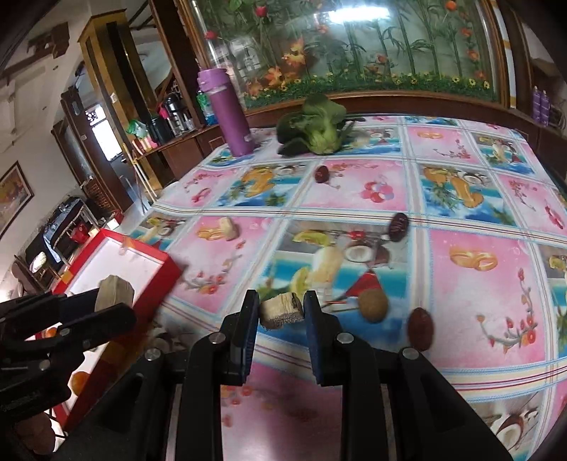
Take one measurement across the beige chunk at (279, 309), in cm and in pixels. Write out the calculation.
Real span ≈ 1.6 cm
Endpoints: (275, 296), (284, 324)
Span in pixels = √((284 - 275)² + (324 - 296)²) = 29 px
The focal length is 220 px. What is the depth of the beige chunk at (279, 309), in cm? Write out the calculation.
Distance = focal length × real span / span in pixels = 220 × 1.6 / 29 = 12.1 cm
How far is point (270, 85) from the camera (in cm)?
105.7
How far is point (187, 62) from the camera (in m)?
1.073
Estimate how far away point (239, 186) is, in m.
0.341
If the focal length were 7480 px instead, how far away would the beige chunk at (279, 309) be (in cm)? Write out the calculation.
Distance = focal length × real span / span in pixels = 7480 × 1.6 / 29 = 412.7 cm
